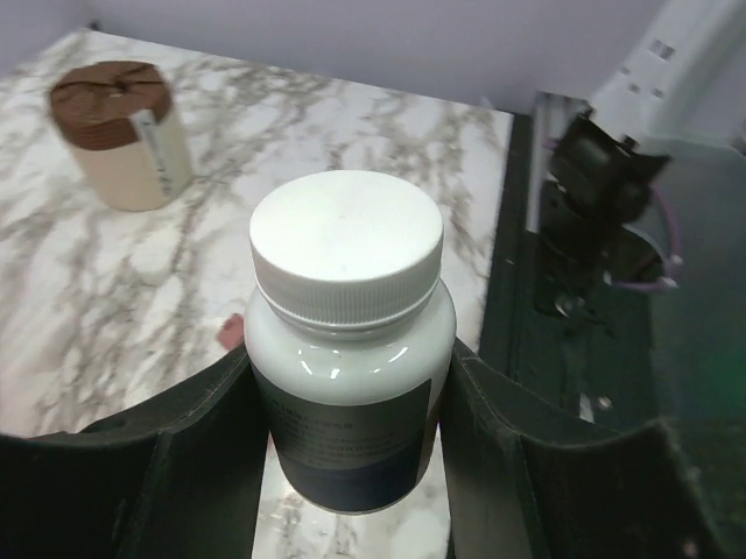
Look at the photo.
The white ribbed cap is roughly 3.5 cm across.
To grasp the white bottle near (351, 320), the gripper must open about 4.6 cm.
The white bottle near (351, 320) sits 8.2 cm from the camera.
